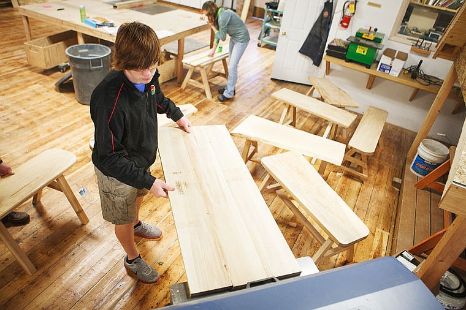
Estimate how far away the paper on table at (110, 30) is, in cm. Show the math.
Endpoints: (102, 27), (117, 32)
True size ~ 18.7 cm
Apparent size = sqrt((117 - 102)**2 + (32 - 27)**2) = 16 px
Focal length ~ 310 px
Distance from the camera = focal length * true size / apparent size = 310 * 18.7 / 16 = 362.3 cm
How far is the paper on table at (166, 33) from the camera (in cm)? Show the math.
Endpoints: (156, 34), (175, 33)
True size ~ 24.1 cm
Apparent size = sqrt((175 - 156)**2 + (34 - 33)**2) = 19 px
Distance from the camera = focal length * true size / apparent size = 310 * 24.1 / 19 = 393.2 cm
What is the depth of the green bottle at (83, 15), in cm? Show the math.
Endpoints: (81, 5), (84, 22)
True size ~ 21.3 cm
Apparent size = sqrt((84 - 81)**2 + (22 - 5)**2) = 17 px
Distance from the camera = focal length * true size / apparent size = 310 * 21.3 / 17 = 388.4 cm
